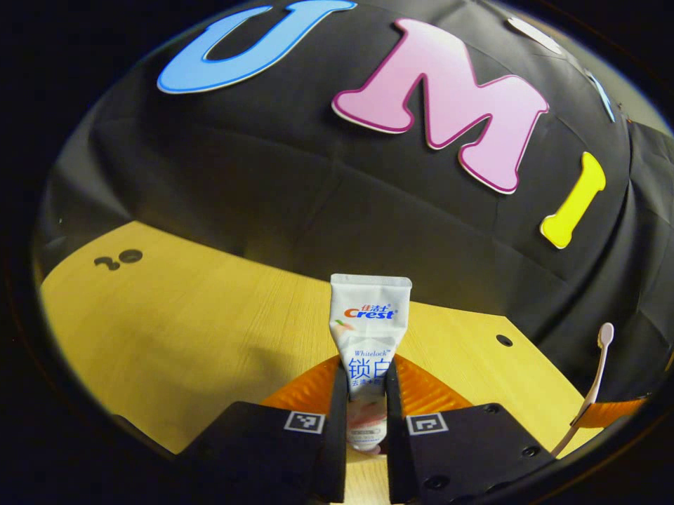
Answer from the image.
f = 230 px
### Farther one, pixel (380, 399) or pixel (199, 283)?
pixel (199, 283)

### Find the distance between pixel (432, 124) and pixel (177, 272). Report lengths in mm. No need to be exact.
477 mm

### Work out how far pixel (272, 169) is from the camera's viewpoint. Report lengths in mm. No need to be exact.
309 mm

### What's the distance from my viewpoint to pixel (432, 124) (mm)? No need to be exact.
257 mm

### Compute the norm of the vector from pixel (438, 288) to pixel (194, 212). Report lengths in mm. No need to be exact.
522 mm

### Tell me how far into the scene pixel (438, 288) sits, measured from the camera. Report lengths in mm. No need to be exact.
437 mm

